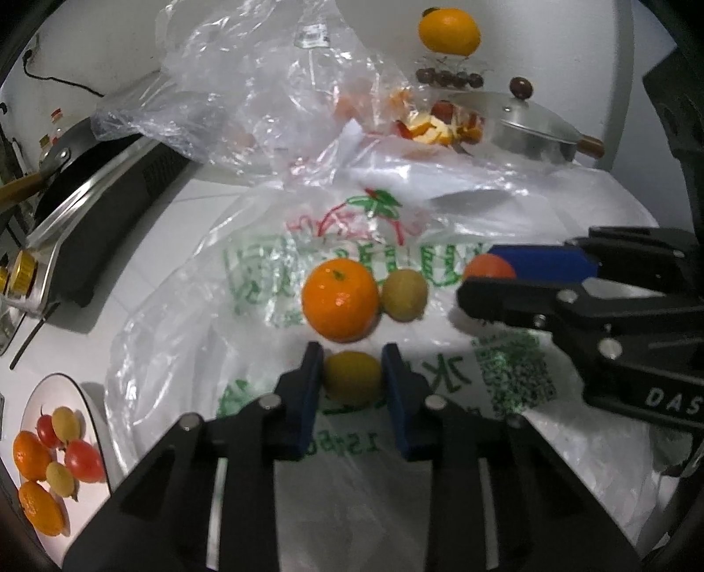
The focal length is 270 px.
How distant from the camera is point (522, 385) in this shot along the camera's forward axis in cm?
11.2

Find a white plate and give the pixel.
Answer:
[44,387]

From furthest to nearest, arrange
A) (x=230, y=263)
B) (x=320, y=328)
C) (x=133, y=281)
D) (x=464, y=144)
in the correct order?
1. (x=464, y=144)
2. (x=133, y=281)
3. (x=230, y=263)
4. (x=320, y=328)

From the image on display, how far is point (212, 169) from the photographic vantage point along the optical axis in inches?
12.47

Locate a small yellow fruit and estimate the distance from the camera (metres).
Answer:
[353,377], 0.104 metres

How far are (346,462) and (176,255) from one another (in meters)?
0.21

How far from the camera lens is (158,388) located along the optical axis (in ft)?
0.36

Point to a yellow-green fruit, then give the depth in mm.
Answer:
(404,295), 131 mm

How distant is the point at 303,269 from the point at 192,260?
0.07 metres

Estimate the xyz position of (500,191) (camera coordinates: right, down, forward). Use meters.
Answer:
(0.087, -0.054, 0.132)

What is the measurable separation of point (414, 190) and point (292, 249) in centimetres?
8.0

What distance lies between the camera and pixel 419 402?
0.263 ft

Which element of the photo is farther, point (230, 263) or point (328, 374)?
point (230, 263)

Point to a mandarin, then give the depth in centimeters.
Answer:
(340,299), 12.1 centimeters

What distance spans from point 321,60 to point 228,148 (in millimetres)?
132

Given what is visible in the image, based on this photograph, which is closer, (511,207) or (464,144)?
(511,207)

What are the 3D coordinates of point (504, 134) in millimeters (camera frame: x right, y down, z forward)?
(150, -145, 201)

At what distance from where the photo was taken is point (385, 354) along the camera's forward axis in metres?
0.11

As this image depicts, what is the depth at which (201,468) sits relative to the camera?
0.05 meters

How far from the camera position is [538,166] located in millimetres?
208

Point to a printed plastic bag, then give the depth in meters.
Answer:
(273, 282), 0.156 meters

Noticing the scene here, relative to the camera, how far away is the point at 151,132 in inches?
8.56
